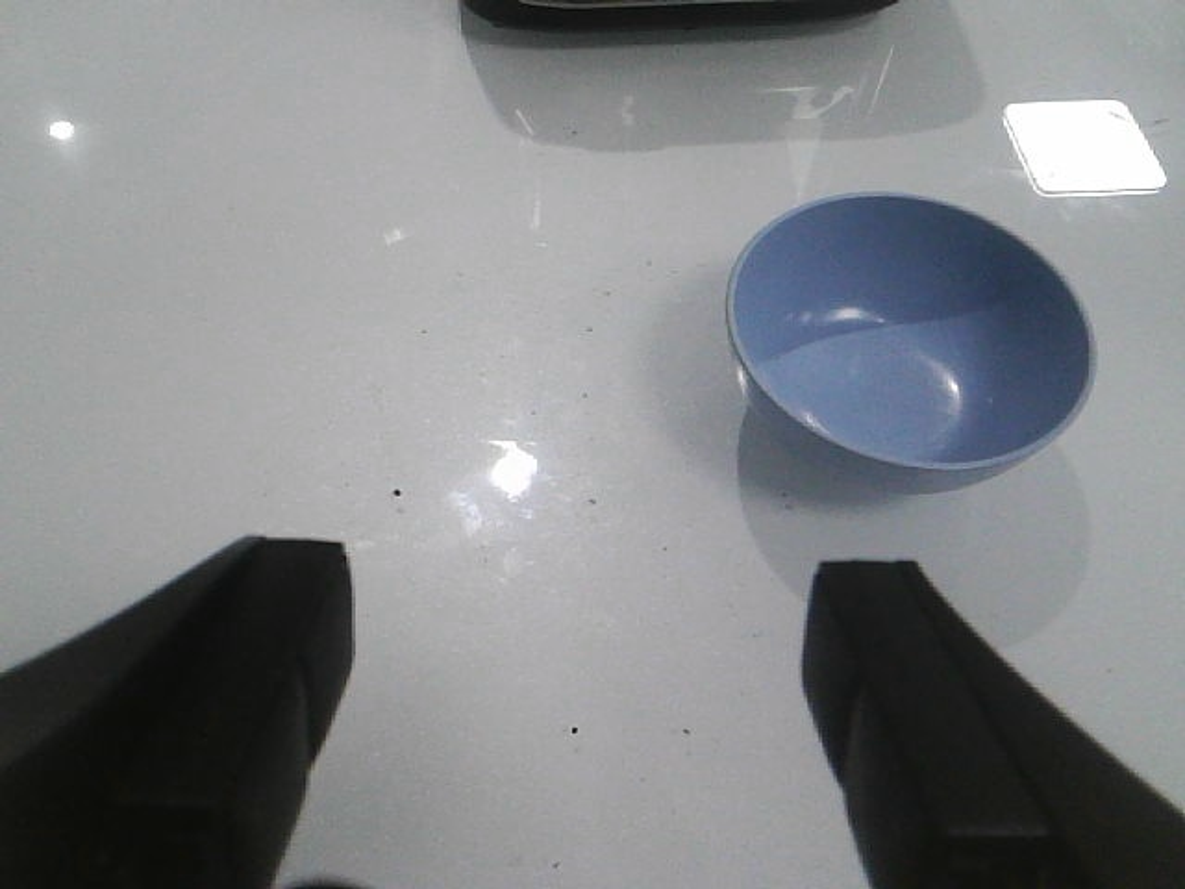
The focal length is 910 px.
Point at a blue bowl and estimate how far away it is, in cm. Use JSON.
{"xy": [915, 350], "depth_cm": 39.6}
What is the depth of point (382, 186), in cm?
46.2
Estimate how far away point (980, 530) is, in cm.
35.4
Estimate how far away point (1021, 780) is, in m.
0.08
